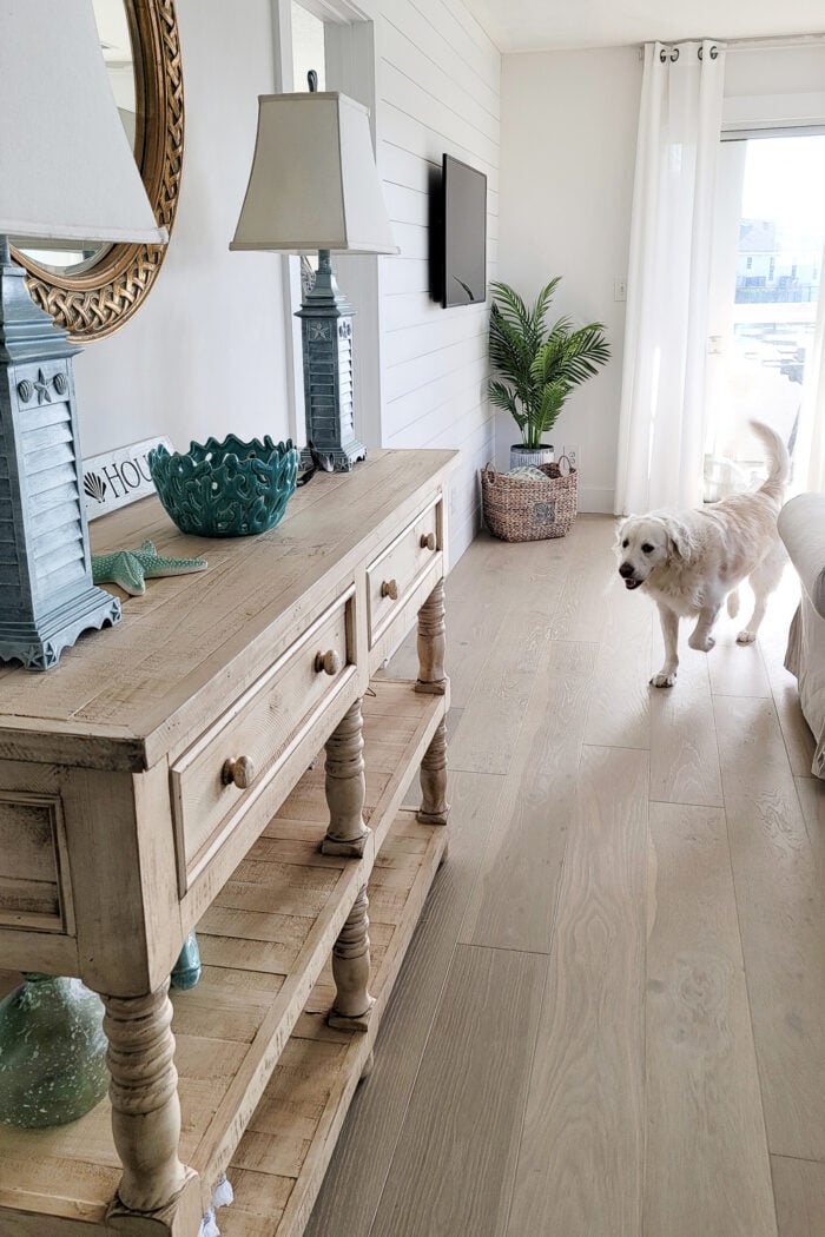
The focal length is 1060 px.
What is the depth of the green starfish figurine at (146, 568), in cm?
122.0
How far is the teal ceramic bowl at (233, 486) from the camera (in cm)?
141.1
